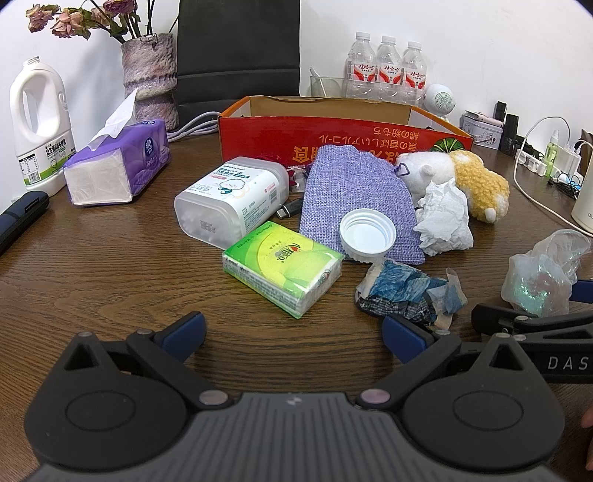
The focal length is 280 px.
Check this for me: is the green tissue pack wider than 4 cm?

yes

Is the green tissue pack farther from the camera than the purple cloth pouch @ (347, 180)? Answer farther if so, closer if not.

closer

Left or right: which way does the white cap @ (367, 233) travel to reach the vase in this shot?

left

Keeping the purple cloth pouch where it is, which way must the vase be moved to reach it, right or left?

right

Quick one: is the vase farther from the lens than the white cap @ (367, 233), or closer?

farther

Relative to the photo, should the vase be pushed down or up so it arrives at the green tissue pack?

down

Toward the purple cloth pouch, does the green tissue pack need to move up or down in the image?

up

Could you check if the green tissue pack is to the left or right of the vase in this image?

right

